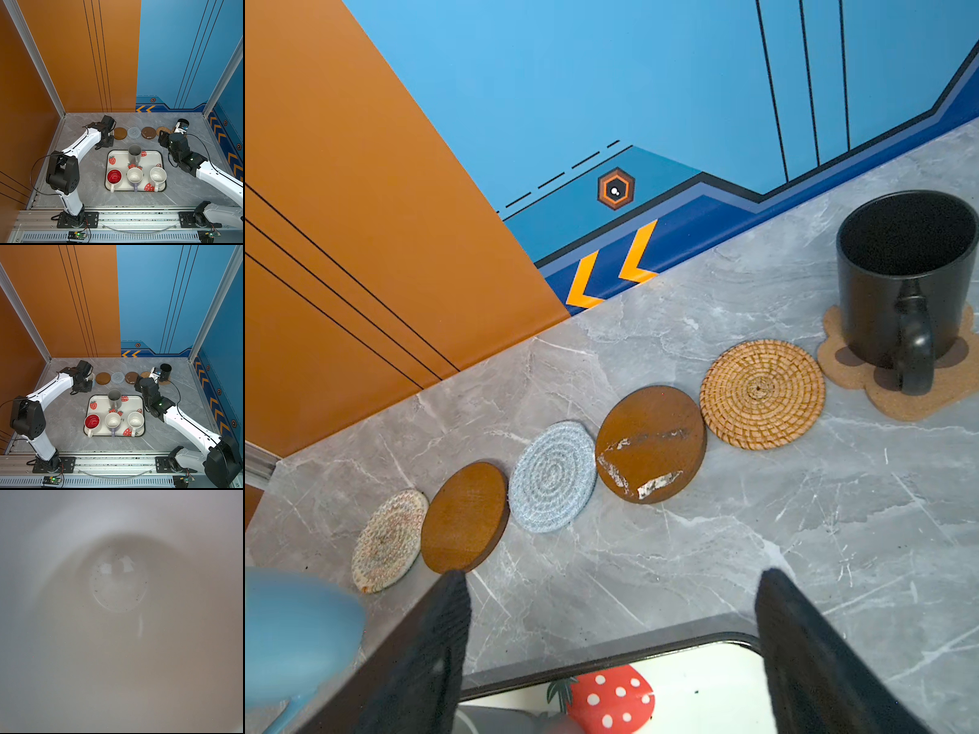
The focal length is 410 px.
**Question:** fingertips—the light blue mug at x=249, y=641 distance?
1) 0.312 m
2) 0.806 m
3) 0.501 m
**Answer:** 1

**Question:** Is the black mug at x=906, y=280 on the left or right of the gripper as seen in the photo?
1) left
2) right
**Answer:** 2

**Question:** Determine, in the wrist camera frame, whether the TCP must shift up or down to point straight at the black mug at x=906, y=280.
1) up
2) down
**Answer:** 1

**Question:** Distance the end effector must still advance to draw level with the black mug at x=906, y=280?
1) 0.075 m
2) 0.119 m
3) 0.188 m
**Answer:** 3

